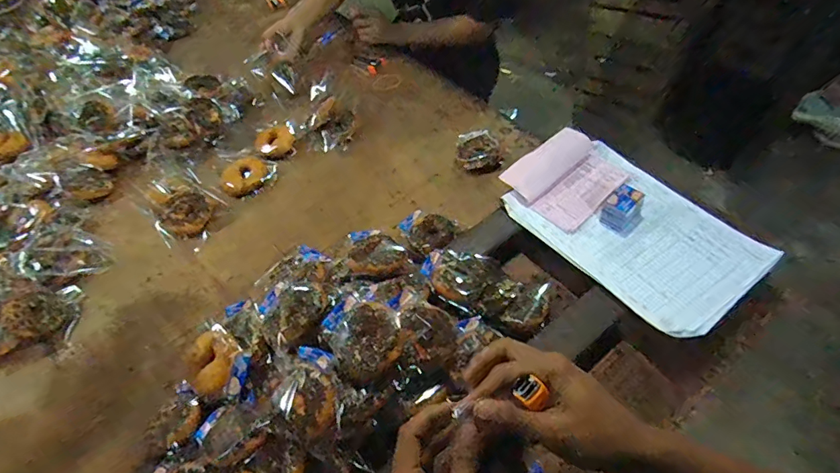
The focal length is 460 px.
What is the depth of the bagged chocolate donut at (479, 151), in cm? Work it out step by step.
Endpoints: (455, 153), (502, 153)
Real span ≈ 9.0 cm
Apparent span = 502 - 455 = 47 px
Distance from the camera = focal length · real span / apparent span = 460 · 9.0 / 47 = 88.1 cm
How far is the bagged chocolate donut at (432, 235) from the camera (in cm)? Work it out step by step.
Endpoints: (408, 247), (454, 221)
Real span ≈ 8.9 cm
Apparent span = √((454 - 408)² + (247 - 221)²) = 53 px
Distance from the camera = focal length · real span / apparent span = 460 · 8.9 / 53 = 77.2 cm
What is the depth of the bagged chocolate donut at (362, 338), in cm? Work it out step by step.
Endpoints: (391, 308), (343, 378)
Real span ≈ 10.2 cm
Apparent span = √((391 - 343)² + (378 - 308)²) = 85 px
Distance from the camera = focal length · real span / apparent span = 460 · 10.2 / 85 = 55.2 cm
